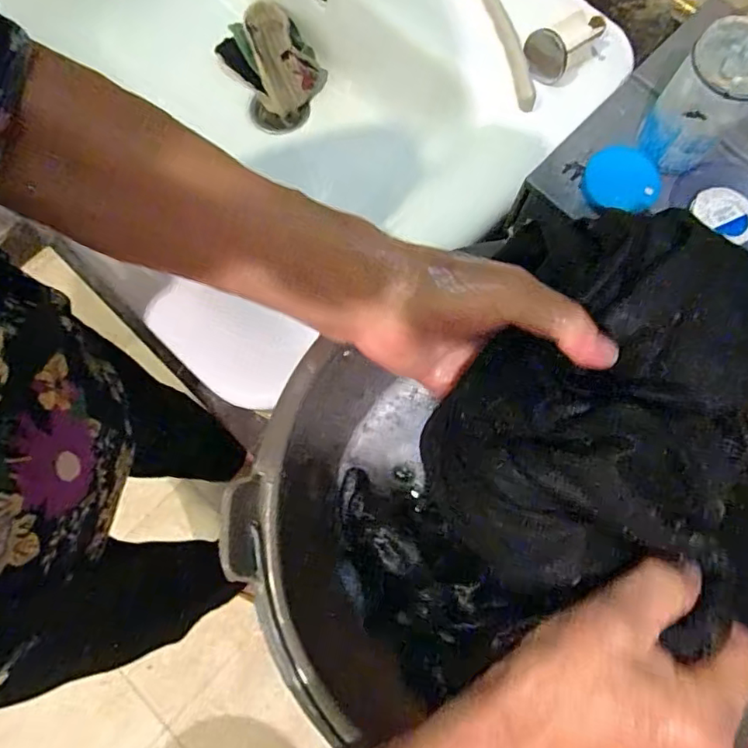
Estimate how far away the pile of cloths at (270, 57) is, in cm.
57.8
